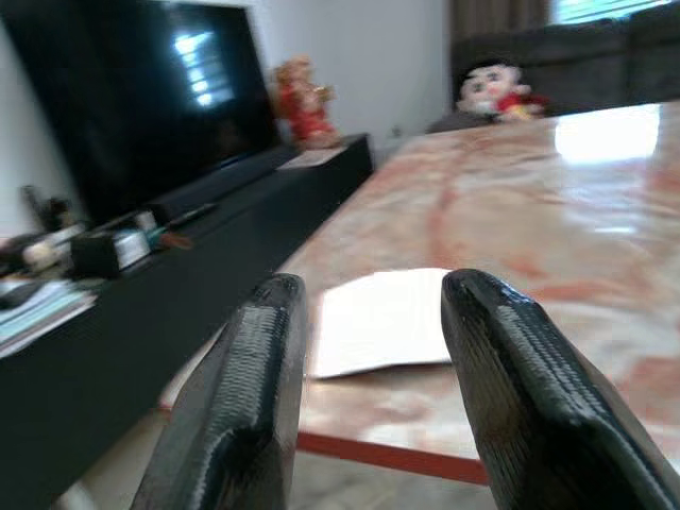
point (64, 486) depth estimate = 0.857m
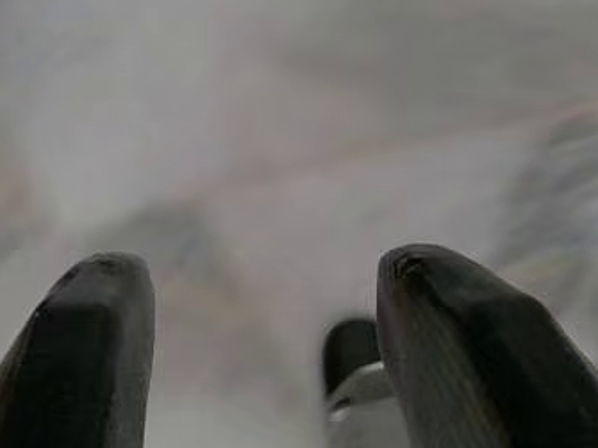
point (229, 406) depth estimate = 0.638m
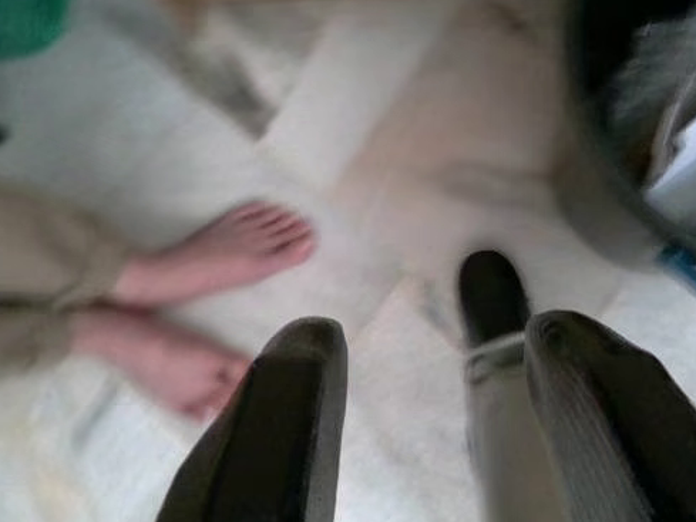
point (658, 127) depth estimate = 0.348m
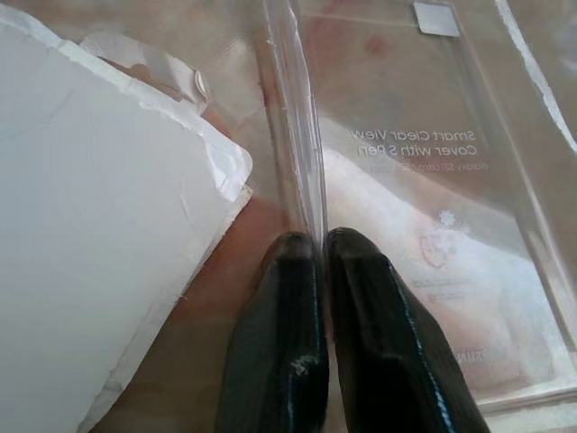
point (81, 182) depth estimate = 0.088m
